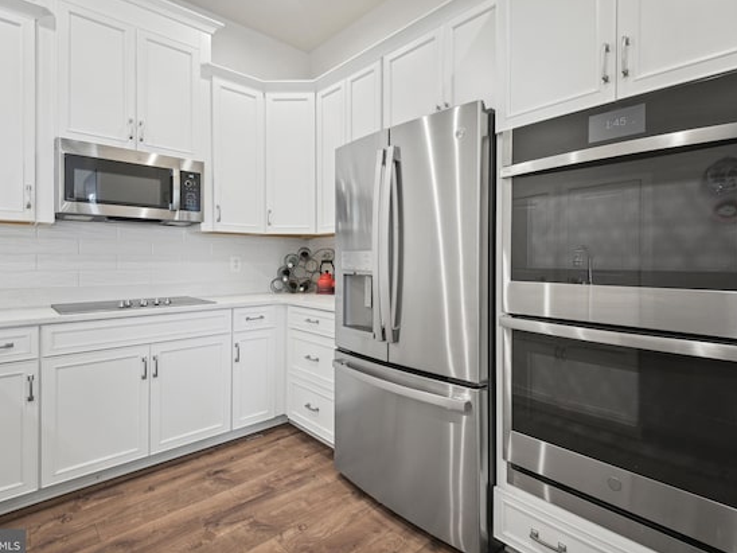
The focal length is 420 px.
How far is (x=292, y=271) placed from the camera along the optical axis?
366 centimetres

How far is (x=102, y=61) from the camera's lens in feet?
7.82

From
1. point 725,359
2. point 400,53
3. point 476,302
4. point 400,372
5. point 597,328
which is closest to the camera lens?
point 725,359

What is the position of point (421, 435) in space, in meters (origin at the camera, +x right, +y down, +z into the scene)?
(0.23, 0.70, 1.86)

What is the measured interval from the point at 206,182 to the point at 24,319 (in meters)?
1.34

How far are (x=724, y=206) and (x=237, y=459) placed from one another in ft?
8.67

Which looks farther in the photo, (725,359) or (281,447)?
(281,447)

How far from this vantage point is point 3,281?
2.37 metres

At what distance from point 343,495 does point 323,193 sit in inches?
79.2

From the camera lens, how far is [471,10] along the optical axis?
200cm

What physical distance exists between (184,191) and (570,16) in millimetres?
2312

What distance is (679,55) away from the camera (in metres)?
1.20

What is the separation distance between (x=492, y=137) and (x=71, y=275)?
2585mm

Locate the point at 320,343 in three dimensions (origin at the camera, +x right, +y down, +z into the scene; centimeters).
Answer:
(-30, 43, 266)

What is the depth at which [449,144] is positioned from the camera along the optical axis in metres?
1.73

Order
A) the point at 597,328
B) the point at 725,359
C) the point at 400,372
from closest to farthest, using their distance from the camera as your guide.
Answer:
the point at 725,359 < the point at 597,328 < the point at 400,372

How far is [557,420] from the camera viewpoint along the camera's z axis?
1521 mm

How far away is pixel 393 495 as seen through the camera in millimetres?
1988

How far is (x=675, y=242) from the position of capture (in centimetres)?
123

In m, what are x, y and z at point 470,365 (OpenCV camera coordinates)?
(0.41, 0.36, 1.69)

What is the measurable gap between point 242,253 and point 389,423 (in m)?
2.02

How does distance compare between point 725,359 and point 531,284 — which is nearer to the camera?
point 725,359

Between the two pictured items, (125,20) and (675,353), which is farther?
(125,20)
